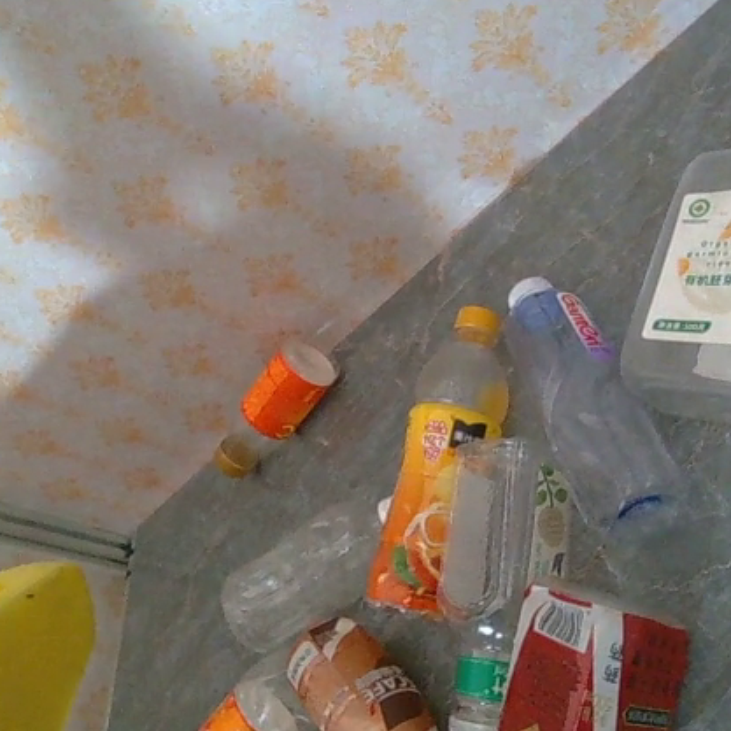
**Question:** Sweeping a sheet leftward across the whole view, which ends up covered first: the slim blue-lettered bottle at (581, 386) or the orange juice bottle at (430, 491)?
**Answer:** the slim blue-lettered bottle

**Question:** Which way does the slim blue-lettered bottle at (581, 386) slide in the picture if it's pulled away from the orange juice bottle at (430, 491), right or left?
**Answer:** right

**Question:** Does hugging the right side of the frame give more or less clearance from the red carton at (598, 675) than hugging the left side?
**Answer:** less

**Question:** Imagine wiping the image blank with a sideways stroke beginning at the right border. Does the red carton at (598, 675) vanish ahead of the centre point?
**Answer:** yes

